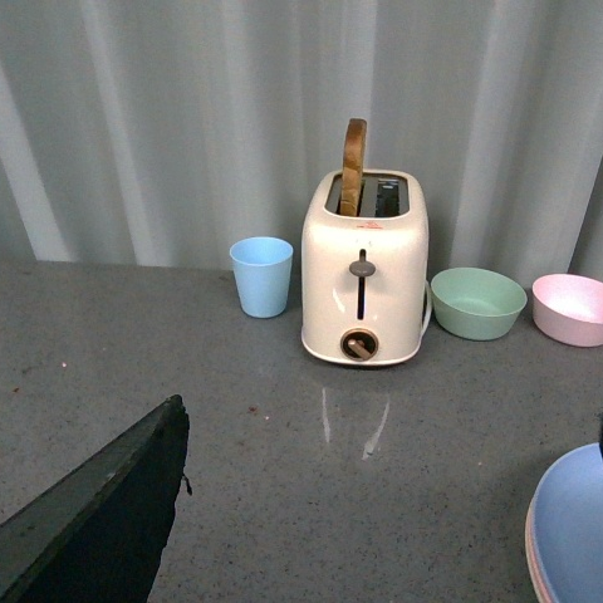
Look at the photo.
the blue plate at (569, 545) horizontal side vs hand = right
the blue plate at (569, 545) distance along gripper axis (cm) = 15.5
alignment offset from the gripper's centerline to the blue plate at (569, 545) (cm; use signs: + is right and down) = (15.7, 26.9)
